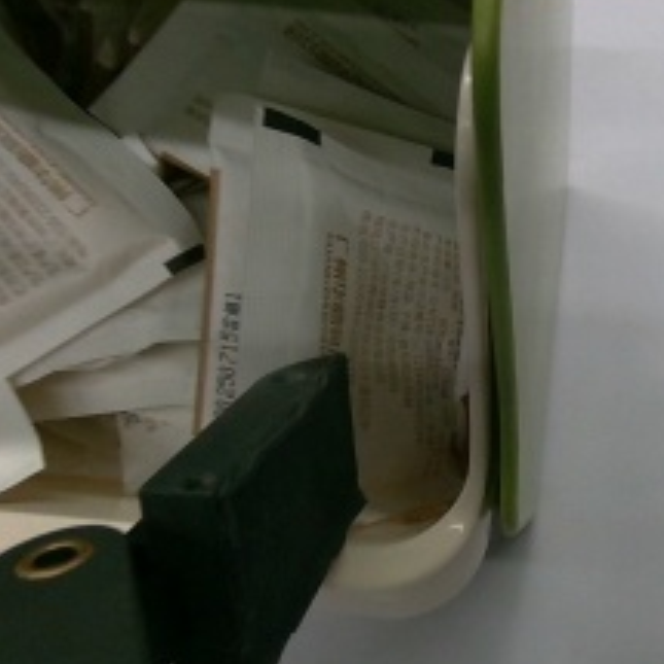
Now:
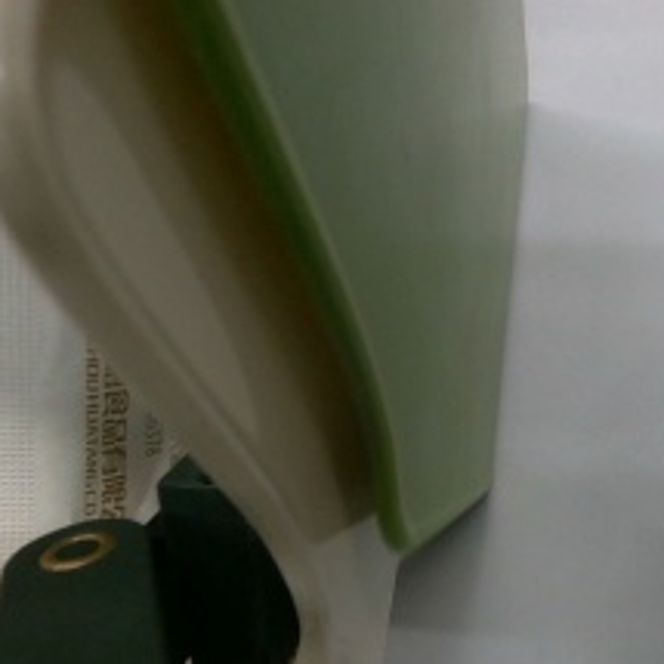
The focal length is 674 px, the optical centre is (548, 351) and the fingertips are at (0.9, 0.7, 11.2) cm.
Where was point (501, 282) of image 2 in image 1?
[548, 341]
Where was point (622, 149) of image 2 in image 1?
[645, 229]
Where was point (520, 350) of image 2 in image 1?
[560, 399]
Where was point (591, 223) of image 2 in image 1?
[620, 293]
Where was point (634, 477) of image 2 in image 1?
[656, 508]
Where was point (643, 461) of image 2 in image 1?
out of view
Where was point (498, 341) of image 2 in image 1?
[544, 390]
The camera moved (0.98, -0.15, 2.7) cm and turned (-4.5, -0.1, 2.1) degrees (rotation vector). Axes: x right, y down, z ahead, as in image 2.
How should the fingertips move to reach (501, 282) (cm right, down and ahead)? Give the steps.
In image 1: (548, 341)
Lens distortion: small
Without the rotation = (548, 341) rotated by (4.5, 0.1, -2.1) degrees = (548, 288)
Disparity in x = 548 - 501 = 47 px
Pixels from centre = 548 - 548 = 0 px
Depth = (focal length * move right - pixels from centre * move ahead) / disparity = (674 * 0.98 - 0 * 2.7) / 47 = (660.52 - 0) / 47 = 660.52 / 47 = 14.1 cm
Right of the camera = (x - centre x) * depth / focal length = (501 - 548) * 14.1 / 674 = -1.0 cm
Down from the camera = (y - centre y) * depth / focal length = (282 - 351) * 14.1 / 674 = -1.4 cm
Offset = (right, down, depth) - fingertips = (-1.0, -1.4, 14.1) - (0.9, 0.7, 11.2) = (-1.9, -2.1, 2.9) cm
Between the fingers? no
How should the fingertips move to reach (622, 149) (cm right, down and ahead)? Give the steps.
In image 1: (645, 229)
Lens distortion: small
Without the rotation = (645, 229) rotated by (4.5, 0.1, -2.1) degrees = (642, 170)
Disparity in y = 170 - 149 = 21 px
Pixels from centre = 170 - 351 = -181 px
Depth = (focal length * move down - pixels from centre * move ahead) / disparity = (674 * (-0.15) - (-181) * 2.7) / 21 = (-101.1 - (-488.7)) / 21 = 387.6 / 21 = 18.5 cm
Right of the camera = (x - centre x) * depth / focal length = (622 - 548) * 18.5 / 674 = 2.0 cm
Down from the camera = (y - centre y) * depth / focal length = (149 - 351) * 18.5 / 674 = -5.5 cm
Offset = (right, down, depth) - fingertips = (2.0, -5.5, 18.5) - (0.9, 0.7, 11.2) = (1.1, -6.2, 7.3) cm
Between the fingers? no
